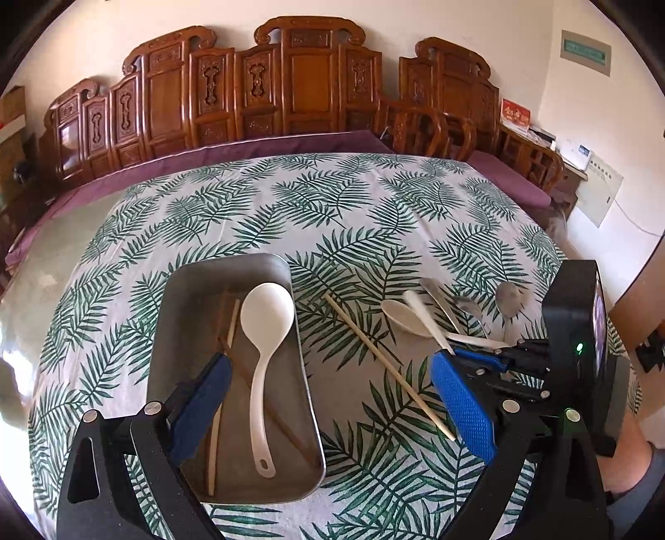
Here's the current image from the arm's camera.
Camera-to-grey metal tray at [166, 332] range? Its depth is about 0.187 m.
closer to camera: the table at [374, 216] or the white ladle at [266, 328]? Pretty sure it's the white ladle.
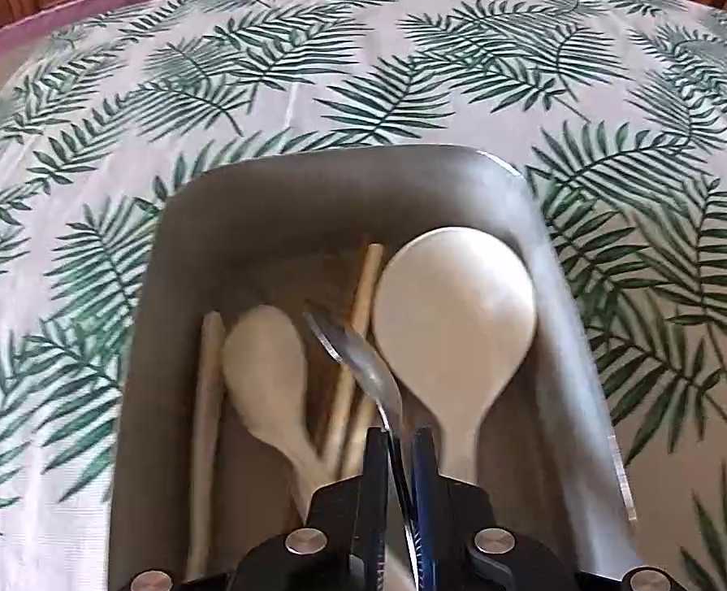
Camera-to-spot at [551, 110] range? Its depth is about 0.276 m.
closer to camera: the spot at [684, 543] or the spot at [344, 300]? Pretty sure it's the spot at [684, 543].
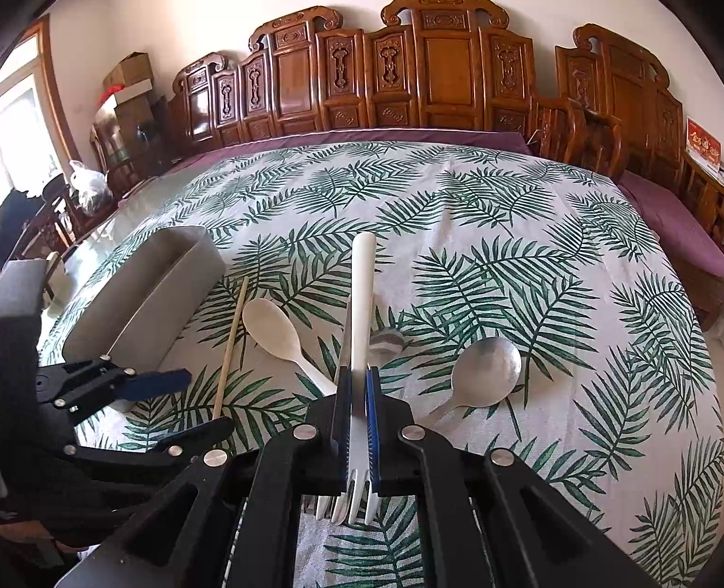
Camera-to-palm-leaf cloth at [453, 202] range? Its depth is about 0.335 m.
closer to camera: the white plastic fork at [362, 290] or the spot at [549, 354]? Pretty sure it's the white plastic fork at [362, 290].
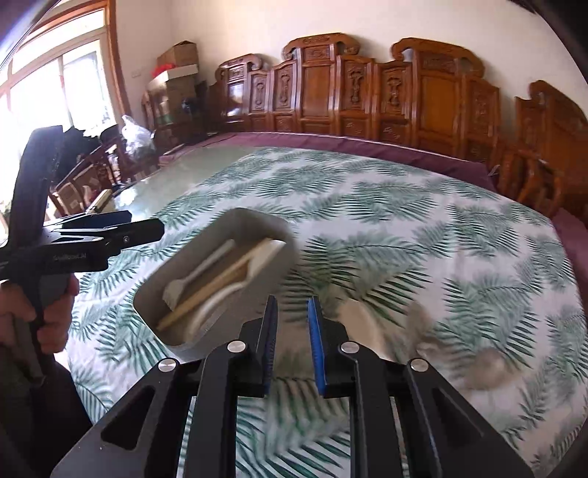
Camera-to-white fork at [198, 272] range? Its depth is about 0.301 m.
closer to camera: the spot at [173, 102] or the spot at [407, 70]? Pretty sure it's the spot at [407, 70].
